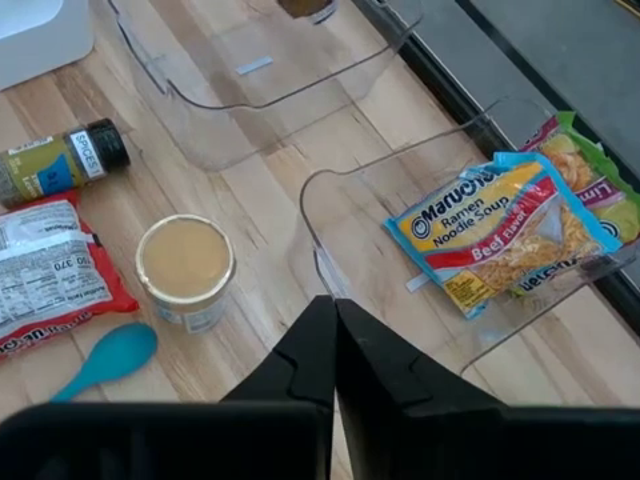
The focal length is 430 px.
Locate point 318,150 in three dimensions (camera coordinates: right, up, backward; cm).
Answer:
(-0.3, 9.3, -44.9)

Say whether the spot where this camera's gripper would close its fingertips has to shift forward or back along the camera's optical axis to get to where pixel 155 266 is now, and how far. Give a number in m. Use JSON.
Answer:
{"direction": "forward", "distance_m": 0.142}

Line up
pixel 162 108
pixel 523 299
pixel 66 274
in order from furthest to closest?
pixel 523 299, pixel 162 108, pixel 66 274

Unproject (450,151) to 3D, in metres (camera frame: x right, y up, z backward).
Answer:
(0.144, 0.099, -0.491)

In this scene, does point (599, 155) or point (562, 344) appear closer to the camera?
point (599, 155)

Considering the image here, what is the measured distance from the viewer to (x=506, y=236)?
0.358 meters

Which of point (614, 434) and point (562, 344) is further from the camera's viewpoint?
point (562, 344)

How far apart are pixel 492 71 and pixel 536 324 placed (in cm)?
180.8

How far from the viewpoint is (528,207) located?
35.0 cm

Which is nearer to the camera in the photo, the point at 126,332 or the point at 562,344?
the point at 126,332

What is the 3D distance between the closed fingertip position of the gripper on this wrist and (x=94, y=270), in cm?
27.7

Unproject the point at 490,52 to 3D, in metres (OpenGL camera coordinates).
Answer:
(0.764, 0.846, -1.996)

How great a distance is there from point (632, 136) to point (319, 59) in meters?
2.051

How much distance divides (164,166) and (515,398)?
0.387m

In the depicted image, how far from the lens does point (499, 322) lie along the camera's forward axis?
42.7 cm

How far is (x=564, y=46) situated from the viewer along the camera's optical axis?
2141mm

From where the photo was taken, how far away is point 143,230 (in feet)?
1.216

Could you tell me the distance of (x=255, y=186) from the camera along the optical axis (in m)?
0.415

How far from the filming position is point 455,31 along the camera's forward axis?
2.002 m

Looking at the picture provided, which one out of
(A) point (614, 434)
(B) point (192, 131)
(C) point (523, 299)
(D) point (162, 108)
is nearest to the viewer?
(A) point (614, 434)

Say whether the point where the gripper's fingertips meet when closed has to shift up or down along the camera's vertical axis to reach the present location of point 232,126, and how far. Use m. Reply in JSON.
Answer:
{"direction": "up", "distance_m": 0.111}

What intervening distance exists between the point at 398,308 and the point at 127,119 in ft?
1.032

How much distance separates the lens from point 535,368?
41.8 centimetres

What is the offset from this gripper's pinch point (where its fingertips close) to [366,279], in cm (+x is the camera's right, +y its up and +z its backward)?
(3.8, -1.8, -29.9)

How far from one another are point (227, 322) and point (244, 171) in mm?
147

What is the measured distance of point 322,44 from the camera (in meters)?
0.504

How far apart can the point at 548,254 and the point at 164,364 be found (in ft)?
1.032
